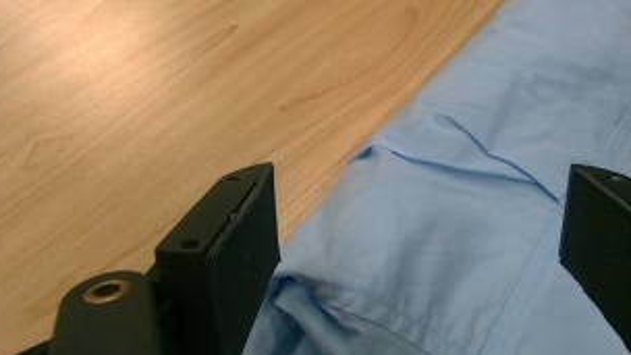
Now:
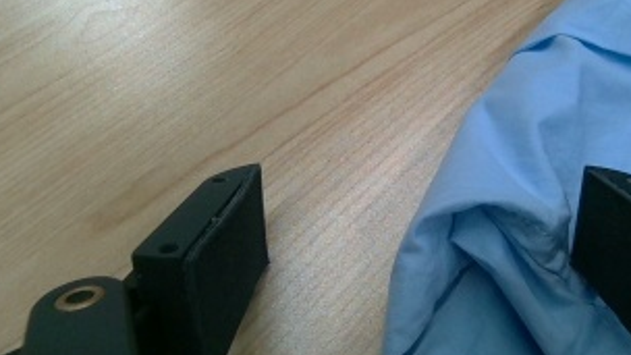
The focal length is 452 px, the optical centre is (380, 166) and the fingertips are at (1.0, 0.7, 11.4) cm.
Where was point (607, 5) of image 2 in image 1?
[411, 123]
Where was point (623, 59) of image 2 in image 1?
[423, 163]
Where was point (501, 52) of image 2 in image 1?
[350, 157]
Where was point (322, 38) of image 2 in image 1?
[213, 153]
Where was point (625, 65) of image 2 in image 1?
[426, 167]
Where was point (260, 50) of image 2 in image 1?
[164, 167]
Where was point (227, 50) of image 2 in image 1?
[139, 168]
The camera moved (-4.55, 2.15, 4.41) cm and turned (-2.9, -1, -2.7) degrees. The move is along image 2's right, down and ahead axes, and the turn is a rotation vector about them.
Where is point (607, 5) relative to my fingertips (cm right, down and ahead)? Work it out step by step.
Same point in image 1: (411, 123)
Lens distortion: small
Corrected for the turn = (411, 123) rotated by (2.9, 1, 2.7) degrees = (422, 101)
Shift in x = 422 − 607 = -185 px
Pixels from centre = 422 − 380 = 42 px
Depth = (focal length × move right − pixels from centre × move ahead) / shift = (452 × (-4.55) − 42 × 4.41) / (-185) = (-2056.6 − 185.22) / (-185) = -2241.82 / (-185) = 12.1 cm
Right of the camera = (x − centre x) × depth / focal length = (607 − 380) × 12.1 / 452 = 6.1 cm
Down from the camera = (y − centre y) × depth / focal length = (5 − 166) × 12.1 / 452 = -4.3 cm
Offset = (right, down, depth) − fingertips = (6.1, -4.3, 12.1) − (1.0, 0.7, 11.4) = (5.1, -5.0, 0.7) cm
Between the fingers? no
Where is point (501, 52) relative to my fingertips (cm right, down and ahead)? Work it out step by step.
Same point in image 1: (350, 157)
Lens distortion: small
Corrected for the turn = (350, 157) rotated by (2.9, 1, 2.7) degrees = (359, 133)
Shift in x = 359 − 501 = -142 px
Pixels from centre = 359 − 380 = -21 px
Depth = (focal length × move right − pixels from centre × move ahead) / shift = (452 × (-4.55) − (-21) × 4.41) / (-142) = (-2056.6 − (-92.61)) / (-142) = -1963.99 / (-142) = 13.8 cm
Right of the camera = (x − centre x) × depth / focal length = (501 − 380) × 13.8 / 452 = 3.7 cm
Down from the camera = (y − centre y) × depth / focal length = (52 − 166) × 13.8 / 452 = -3.5 cm
Offset = (right, down, depth) − fingertips = (3.7, -3.5, 13.8) − (1.0, 0.7, 11.4) = (2.7, -4.2, 2.4) cm
Between the fingers? no
